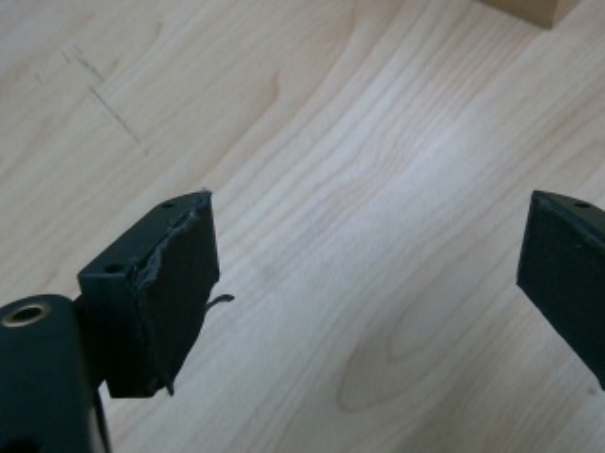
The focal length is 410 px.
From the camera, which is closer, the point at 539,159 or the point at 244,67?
the point at 539,159

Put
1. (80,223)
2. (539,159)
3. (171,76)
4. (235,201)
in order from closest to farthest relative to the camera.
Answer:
(539,159), (235,201), (80,223), (171,76)

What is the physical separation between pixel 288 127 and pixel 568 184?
4.43 inches

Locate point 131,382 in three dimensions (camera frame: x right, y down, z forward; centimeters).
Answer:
(-3.1, 2.9, 7.8)

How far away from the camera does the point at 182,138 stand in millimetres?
200

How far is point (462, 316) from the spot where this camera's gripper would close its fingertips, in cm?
4.4

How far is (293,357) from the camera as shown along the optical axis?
5.48 inches

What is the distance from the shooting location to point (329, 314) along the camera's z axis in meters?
0.141

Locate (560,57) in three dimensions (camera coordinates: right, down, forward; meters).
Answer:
(0.102, -0.067, 0.152)

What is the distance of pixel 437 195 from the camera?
0.478 feet

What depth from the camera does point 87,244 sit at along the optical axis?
19.1 cm

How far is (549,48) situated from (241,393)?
6.93 inches

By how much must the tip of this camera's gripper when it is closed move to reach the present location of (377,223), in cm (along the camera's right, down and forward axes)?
(0.7, -0.3, 3.9)

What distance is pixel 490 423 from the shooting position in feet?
0.368

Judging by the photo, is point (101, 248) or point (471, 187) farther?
point (101, 248)

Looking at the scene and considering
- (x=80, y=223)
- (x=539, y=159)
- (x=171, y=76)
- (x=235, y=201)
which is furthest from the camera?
(x=171, y=76)

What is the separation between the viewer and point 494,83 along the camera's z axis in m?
0.157

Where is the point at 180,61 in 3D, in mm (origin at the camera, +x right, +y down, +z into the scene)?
(-65, -88, 226)

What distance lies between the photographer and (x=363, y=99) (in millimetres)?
175

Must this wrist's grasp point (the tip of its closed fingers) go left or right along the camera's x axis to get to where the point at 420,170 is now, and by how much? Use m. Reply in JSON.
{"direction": "right", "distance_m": 0.025}

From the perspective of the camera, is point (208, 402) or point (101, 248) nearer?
point (208, 402)

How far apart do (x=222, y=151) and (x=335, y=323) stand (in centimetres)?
9.5

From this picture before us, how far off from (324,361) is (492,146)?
98 mm

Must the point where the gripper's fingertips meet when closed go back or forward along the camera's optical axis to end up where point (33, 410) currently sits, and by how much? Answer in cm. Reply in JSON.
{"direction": "back", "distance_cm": 5.6}

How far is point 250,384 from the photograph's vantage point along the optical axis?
0.140 metres

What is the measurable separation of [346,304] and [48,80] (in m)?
0.234

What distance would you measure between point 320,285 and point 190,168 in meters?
0.086
